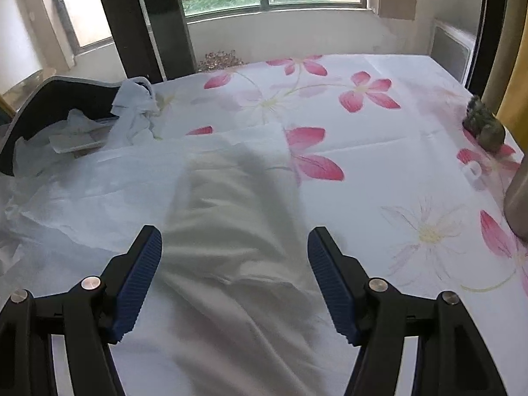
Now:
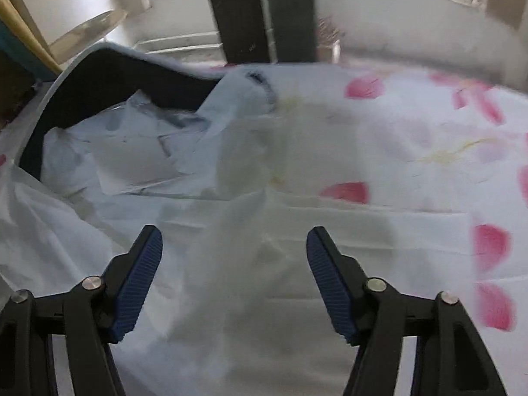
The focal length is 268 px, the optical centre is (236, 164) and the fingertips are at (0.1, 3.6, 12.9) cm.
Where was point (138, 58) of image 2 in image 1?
[74, 82]
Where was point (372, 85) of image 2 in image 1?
[224, 78]
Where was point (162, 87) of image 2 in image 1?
[89, 101]
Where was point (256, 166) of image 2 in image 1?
[146, 132]
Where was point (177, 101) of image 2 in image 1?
[99, 113]
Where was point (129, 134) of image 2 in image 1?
[71, 130]
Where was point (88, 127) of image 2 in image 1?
[44, 134]
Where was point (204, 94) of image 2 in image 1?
[113, 97]
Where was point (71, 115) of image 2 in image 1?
[32, 128]
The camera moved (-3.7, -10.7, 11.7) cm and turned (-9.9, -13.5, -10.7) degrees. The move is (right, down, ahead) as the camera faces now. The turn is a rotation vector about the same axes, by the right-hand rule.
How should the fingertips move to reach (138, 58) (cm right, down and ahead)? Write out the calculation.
Same point in image 1: (74, 82)
Lens distortion: too large to triangulate
Estimated depth ≈ 19.4 cm
Right of the camera ≈ -7.9 cm
Down from the camera ≈ -8.6 cm
Offset = (right, down, depth) - fingertips = (-7.9, -8.6, 19.4) - (0.1, 3.6, 12.9) = (-8.0, -12.2, 6.5) cm
Between the fingers? no
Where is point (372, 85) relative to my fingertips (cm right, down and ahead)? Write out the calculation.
Same point in image 1: (224, 78)
Lens distortion: too large to triangulate
Estimated depth ≈ 23.3 cm
Right of the camera ≈ 13.6 cm
Down from the camera ≈ -7.9 cm
Offset = (right, down, depth) - fingertips = (13.6, -7.9, 23.3) - (0.1, 3.6, 12.9) = (13.5, -11.5, 10.4) cm
Between the fingers? no
